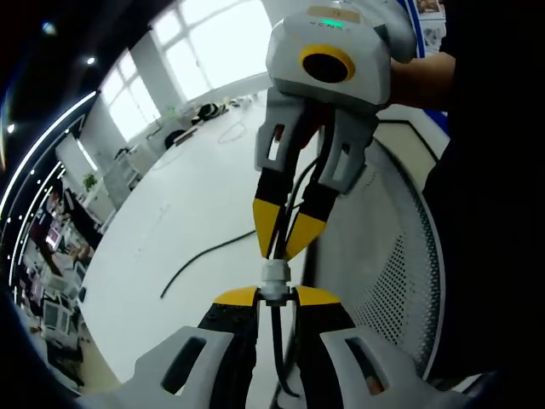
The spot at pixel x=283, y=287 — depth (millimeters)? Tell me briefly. The spot at pixel x=283, y=287 lies at roughly 111 millimeters from the camera.
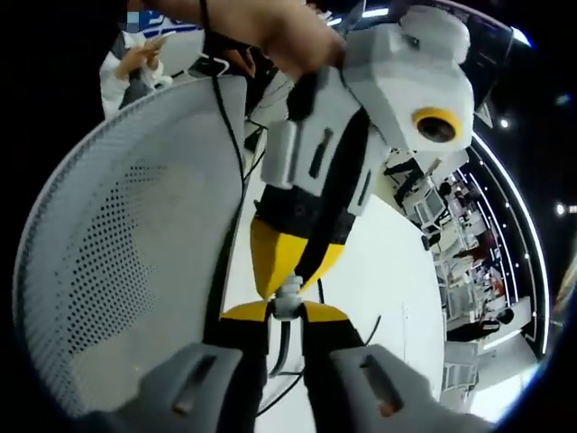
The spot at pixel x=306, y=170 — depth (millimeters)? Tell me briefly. The spot at pixel x=306, y=170 lies at roughly 82 millimeters from the camera.
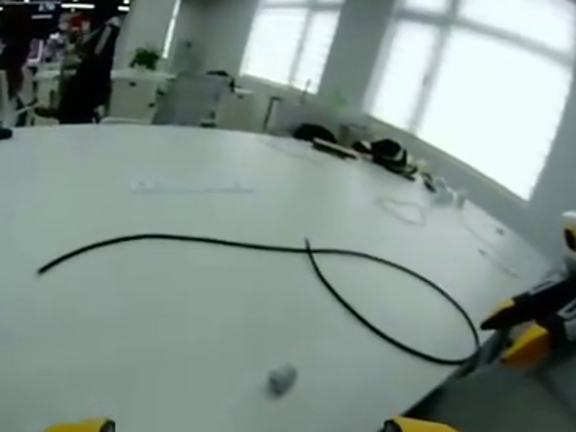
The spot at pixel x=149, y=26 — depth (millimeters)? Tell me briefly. The spot at pixel x=149, y=26 lies at roughly 4474 millimeters from the camera.
